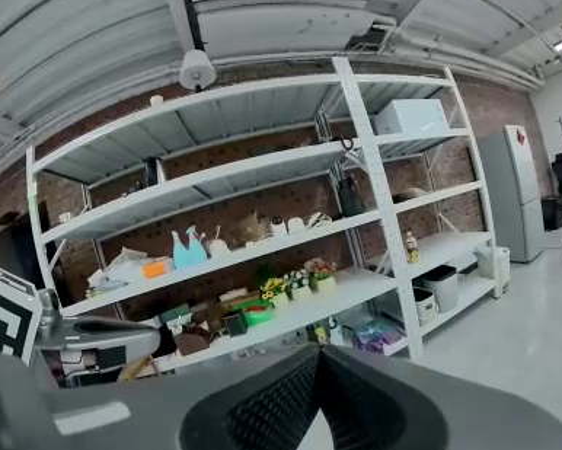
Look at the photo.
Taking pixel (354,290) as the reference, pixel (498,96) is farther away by 3.5 feet.
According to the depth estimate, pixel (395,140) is 3.7 feet from the camera.
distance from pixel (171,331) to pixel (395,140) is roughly 5.9 feet
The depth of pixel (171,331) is 4.2 feet.
